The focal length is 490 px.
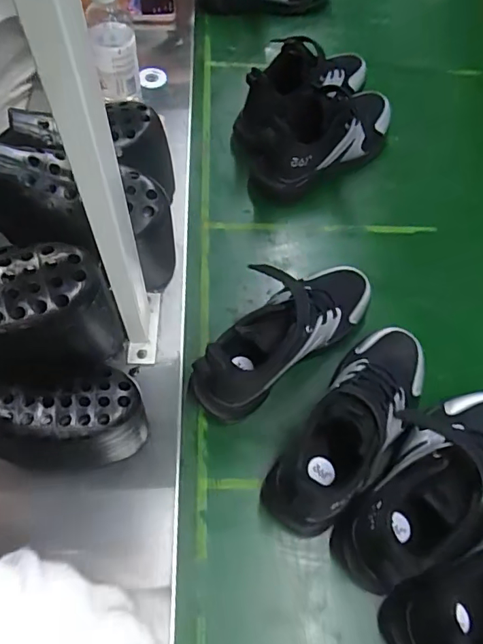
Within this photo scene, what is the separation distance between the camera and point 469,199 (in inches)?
27.21

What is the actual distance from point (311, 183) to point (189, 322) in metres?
0.257

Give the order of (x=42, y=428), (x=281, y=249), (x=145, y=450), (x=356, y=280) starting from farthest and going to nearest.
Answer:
1. (x=145, y=450)
2. (x=281, y=249)
3. (x=356, y=280)
4. (x=42, y=428)

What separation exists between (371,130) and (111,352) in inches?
18.51

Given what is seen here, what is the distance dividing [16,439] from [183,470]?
0.586 feet

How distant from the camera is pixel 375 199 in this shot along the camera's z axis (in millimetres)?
684

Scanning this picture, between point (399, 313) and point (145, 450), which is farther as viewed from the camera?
point (145, 450)

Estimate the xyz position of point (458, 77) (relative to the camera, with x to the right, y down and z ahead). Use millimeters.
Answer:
(353, -399, 800)

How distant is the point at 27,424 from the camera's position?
0.397 m

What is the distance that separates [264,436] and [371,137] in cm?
44.4

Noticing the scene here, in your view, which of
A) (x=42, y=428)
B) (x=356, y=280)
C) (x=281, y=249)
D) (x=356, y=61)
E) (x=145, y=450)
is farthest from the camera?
(x=145, y=450)

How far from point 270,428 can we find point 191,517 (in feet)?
0.404

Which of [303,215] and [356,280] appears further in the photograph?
[303,215]

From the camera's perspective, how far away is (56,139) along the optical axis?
49.6 cm

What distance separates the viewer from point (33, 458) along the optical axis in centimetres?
43.9

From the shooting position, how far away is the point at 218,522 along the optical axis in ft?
1.641

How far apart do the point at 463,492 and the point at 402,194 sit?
42.0 centimetres

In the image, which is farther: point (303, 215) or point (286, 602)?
point (303, 215)

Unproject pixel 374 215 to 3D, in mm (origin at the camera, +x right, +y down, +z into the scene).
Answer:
(182, -146, 675)

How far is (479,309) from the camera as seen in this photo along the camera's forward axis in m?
0.626

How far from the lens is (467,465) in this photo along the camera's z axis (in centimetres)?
43.4

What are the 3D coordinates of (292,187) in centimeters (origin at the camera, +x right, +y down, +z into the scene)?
(6.9, -18.1, 66.0)

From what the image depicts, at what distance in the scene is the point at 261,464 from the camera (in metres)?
0.527
